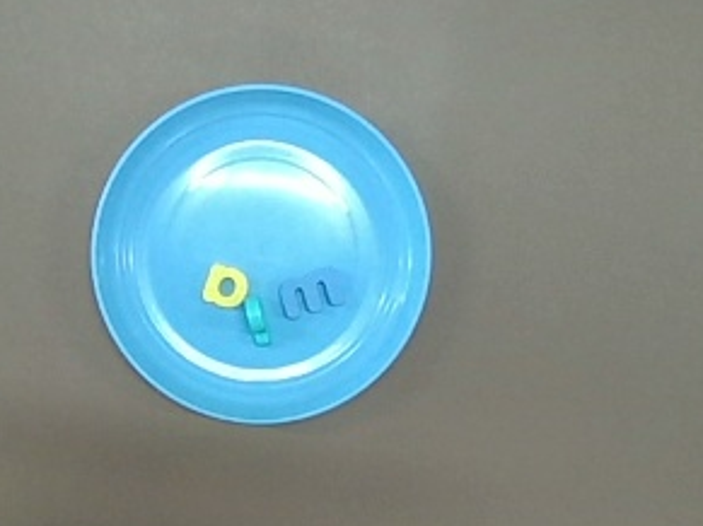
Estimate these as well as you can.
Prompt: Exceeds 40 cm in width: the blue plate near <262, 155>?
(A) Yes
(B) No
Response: (B)

